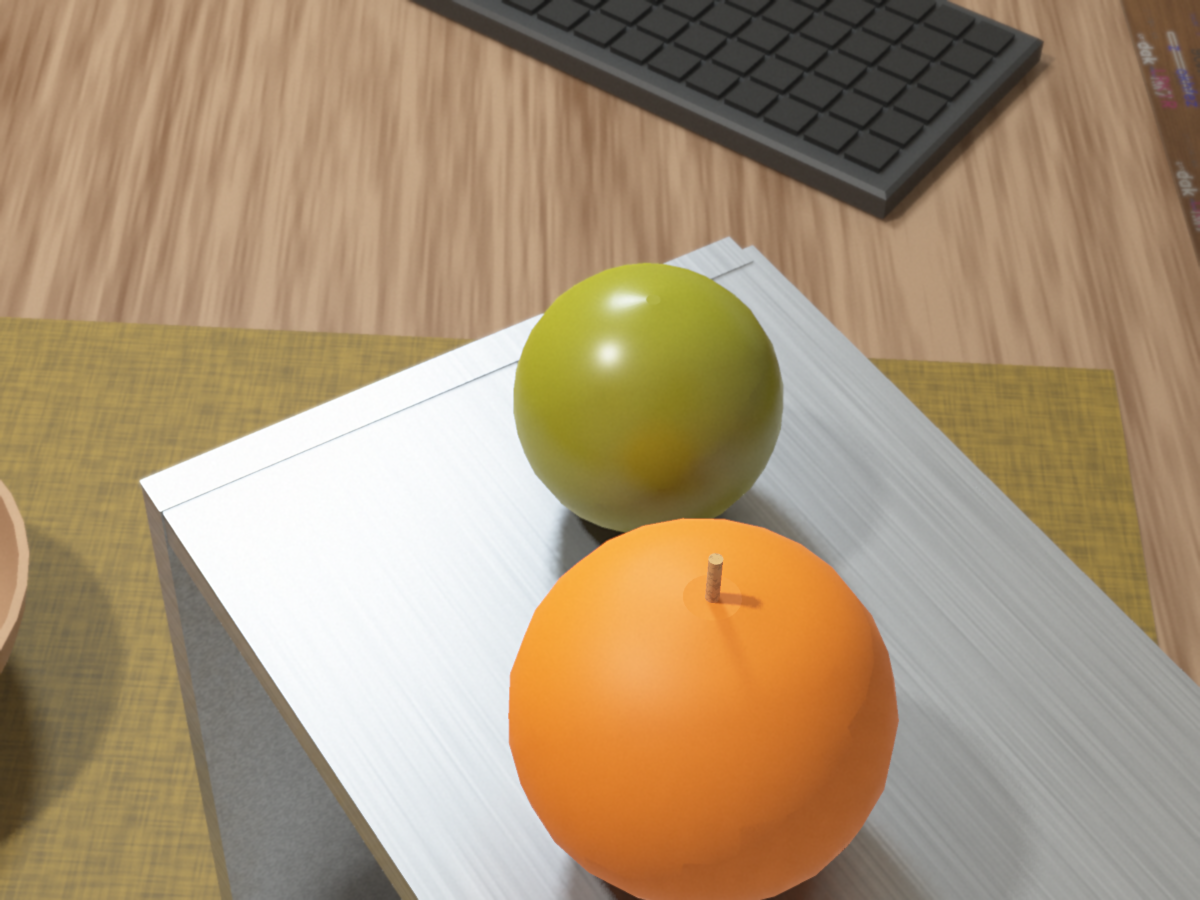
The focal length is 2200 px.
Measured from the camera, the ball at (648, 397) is 432 mm away.
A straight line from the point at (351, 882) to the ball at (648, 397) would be 239 mm long.
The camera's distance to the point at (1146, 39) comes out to 2371 mm.
